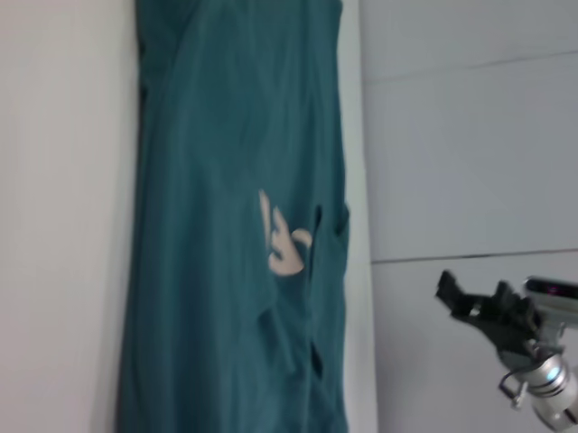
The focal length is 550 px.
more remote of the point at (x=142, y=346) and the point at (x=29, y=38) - the point at (x=142, y=346)
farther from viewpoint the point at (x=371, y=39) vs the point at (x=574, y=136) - the point at (x=371, y=39)
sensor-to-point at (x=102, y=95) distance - 211 millimetres
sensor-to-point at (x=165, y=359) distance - 210 millimetres
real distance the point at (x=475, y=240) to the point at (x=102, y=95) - 865 millimetres
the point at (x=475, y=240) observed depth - 970 millimetres
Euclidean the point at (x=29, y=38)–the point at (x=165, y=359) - 121 millimetres
